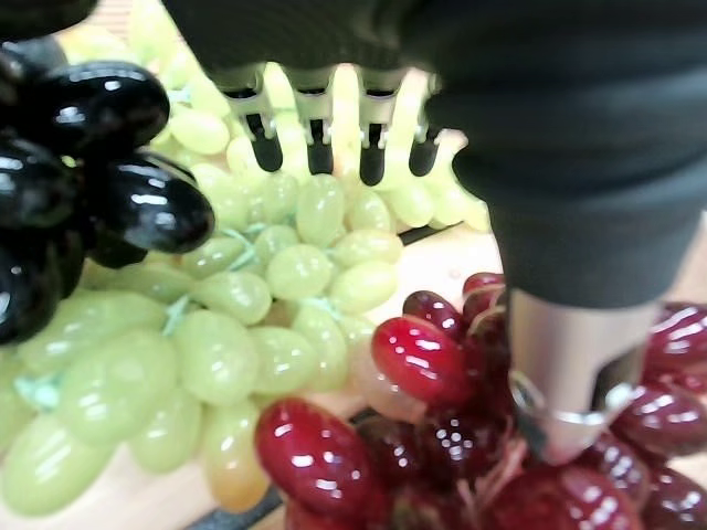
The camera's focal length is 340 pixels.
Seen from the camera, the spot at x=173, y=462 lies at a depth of 100 mm.
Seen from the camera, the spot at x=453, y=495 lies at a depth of 86 mm.
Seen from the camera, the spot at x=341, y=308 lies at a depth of 145 mm.
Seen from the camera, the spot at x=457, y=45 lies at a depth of 48 mm.
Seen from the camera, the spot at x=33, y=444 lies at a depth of 88 mm.
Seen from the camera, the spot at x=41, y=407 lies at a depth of 90 mm.
